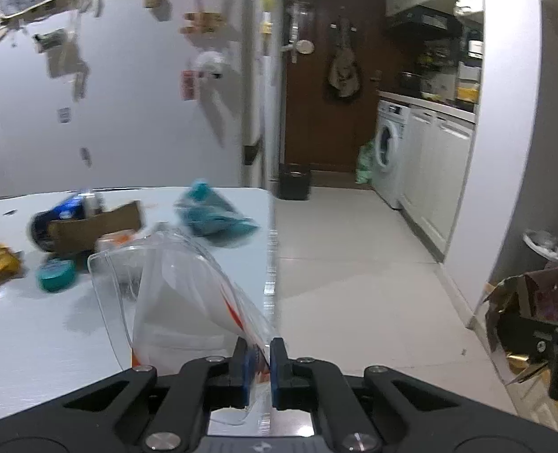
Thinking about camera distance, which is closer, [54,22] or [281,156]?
[54,22]

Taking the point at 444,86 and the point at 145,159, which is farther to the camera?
the point at 444,86

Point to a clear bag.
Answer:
(177, 298)

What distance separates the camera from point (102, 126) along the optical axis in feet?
3.41

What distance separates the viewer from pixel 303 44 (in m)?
2.73

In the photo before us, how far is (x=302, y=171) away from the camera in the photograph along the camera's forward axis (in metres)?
2.64

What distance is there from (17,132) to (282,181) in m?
1.91

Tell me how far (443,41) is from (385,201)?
5.115 ft

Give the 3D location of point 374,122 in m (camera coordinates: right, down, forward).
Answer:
(0.922, -1.027, 3.047)

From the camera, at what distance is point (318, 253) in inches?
75.01

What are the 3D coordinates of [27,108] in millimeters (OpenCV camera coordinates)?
(-966, -503, 975)

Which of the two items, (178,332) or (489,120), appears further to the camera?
(489,120)

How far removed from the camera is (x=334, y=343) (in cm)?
126.5

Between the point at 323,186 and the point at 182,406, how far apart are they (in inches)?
117.27

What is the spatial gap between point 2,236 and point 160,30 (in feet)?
2.69

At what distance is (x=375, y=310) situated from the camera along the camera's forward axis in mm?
1458

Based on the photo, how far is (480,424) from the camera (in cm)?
5.2

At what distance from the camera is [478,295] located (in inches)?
51.62
